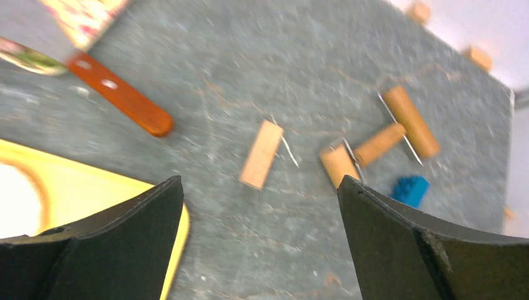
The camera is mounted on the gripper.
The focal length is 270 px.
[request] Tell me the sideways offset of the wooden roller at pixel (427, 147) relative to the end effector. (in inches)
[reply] right: 8.9 in
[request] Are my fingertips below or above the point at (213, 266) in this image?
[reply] above
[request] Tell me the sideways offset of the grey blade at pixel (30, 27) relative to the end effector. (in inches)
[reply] left: 8.7 in
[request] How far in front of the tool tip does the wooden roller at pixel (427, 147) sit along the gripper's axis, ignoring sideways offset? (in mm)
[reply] 155 mm
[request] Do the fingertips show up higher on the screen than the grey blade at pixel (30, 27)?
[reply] no
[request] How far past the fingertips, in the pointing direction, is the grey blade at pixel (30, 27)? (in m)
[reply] 0.170 m
